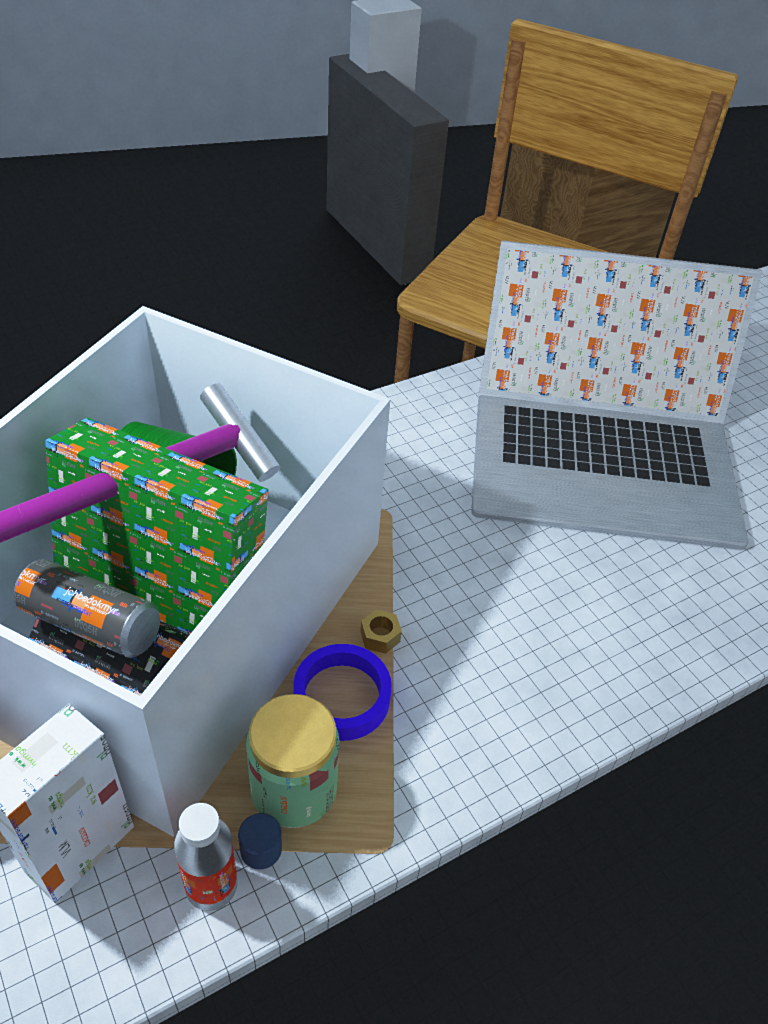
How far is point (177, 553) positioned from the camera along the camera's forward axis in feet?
2.79

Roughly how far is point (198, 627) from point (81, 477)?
9.48 inches

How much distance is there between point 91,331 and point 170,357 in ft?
4.81

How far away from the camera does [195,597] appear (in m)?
0.87

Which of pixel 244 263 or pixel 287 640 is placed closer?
pixel 287 640

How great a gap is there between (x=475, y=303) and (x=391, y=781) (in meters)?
1.10

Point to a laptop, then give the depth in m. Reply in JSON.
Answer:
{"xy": [612, 394], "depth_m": 1.234}

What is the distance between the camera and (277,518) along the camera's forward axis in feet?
3.54

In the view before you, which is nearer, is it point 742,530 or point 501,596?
point 501,596

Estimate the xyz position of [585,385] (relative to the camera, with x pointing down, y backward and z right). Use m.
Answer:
(-0.171, -1.232, 0.272)

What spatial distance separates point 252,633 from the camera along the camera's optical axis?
0.80 meters

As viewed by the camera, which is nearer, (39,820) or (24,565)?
(39,820)

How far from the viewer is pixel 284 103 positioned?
3.07m

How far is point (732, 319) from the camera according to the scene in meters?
1.18

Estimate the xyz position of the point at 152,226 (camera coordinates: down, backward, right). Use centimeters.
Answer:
(-85.0, -271.2, -68.9)

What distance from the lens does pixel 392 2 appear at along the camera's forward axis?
7.866ft

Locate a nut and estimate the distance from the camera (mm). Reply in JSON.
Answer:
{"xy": [380, 622], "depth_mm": 978}

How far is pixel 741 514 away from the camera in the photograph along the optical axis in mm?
1122

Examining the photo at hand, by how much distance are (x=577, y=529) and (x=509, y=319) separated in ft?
0.99
